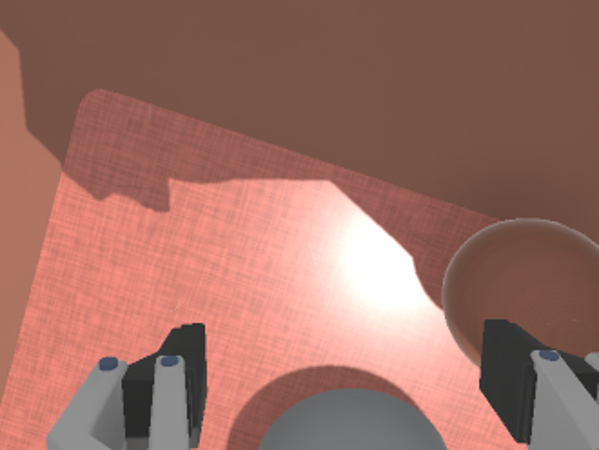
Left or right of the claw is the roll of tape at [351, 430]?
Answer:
right
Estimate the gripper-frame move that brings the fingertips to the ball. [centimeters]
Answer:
right 7.1 centimeters, up 0.8 centimeters and forward 3.0 centimeters
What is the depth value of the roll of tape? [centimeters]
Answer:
roughly 23.4 centimeters
